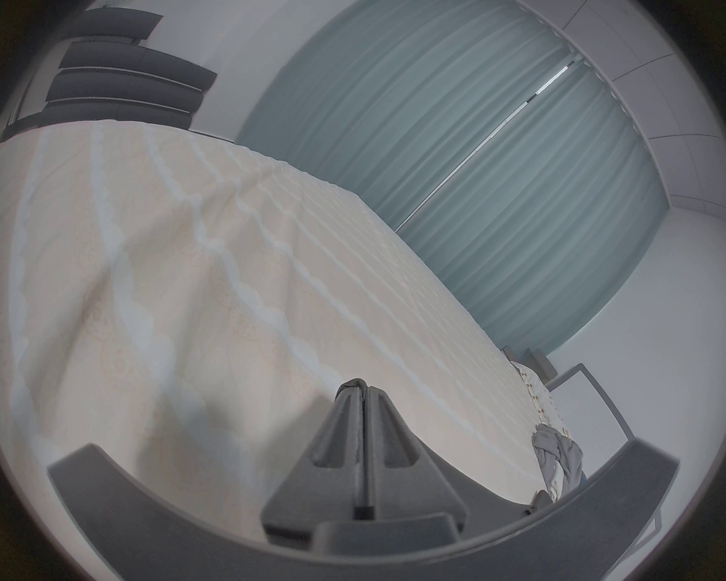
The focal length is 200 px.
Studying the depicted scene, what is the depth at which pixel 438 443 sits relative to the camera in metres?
0.151

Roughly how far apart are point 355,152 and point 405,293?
130.6 cm

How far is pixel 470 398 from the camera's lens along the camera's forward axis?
27.0 cm

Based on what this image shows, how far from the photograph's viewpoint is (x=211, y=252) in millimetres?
124

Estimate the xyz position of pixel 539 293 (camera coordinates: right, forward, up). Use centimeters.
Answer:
(134.0, 116.0, -2.3)

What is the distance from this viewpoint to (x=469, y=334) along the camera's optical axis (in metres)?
0.591

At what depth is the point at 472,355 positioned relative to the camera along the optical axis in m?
0.452

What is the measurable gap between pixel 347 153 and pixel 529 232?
4.550ft

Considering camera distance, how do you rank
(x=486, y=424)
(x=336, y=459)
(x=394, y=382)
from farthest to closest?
1. (x=486, y=424)
2. (x=394, y=382)
3. (x=336, y=459)

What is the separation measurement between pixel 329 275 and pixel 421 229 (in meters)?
1.200

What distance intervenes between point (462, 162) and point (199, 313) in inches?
57.73

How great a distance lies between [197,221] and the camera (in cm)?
12.9

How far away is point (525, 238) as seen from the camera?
1066mm

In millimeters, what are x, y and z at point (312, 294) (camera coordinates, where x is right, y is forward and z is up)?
(-46, 180, -3)

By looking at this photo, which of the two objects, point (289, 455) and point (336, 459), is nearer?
point (336, 459)

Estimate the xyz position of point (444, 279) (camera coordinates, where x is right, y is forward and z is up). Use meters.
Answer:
(0.587, 1.334, 0.080)

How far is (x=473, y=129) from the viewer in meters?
0.928

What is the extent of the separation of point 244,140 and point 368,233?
6.403 ft

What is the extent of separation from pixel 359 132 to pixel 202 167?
1387mm

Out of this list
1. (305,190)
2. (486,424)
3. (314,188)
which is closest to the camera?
(486,424)

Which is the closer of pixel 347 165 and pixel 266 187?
pixel 266 187

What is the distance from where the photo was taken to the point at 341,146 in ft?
4.038

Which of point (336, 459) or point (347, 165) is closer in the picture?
point (336, 459)
